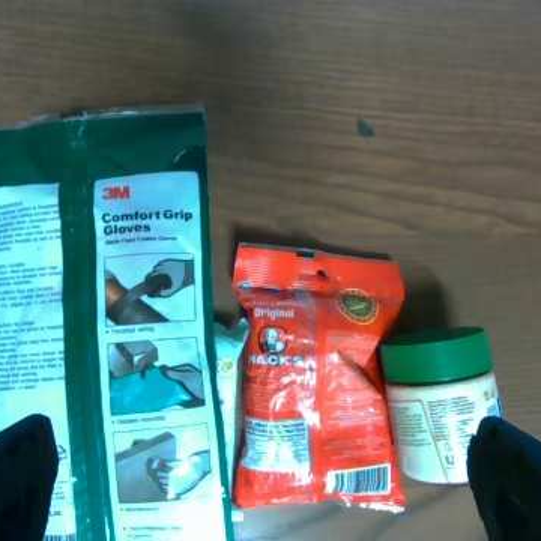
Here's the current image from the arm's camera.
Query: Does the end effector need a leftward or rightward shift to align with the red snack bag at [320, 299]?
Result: right
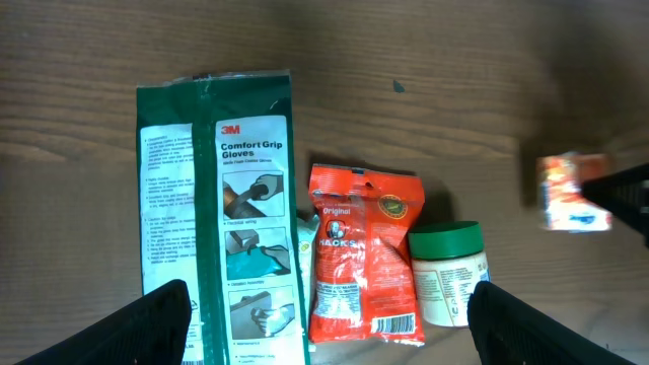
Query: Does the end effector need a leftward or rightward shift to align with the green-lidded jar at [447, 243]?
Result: right
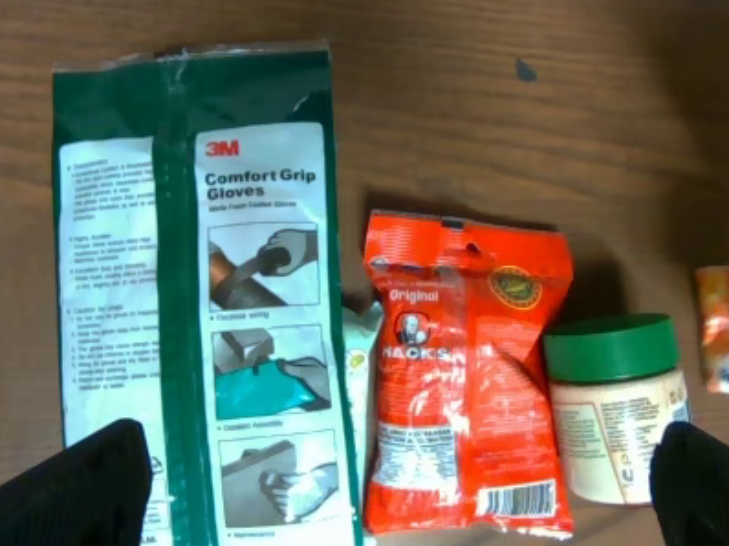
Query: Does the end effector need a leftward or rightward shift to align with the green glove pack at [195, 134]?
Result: left
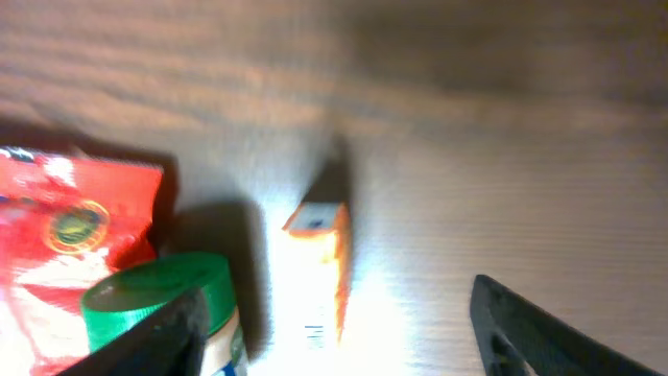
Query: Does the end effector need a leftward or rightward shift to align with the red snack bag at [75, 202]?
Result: left
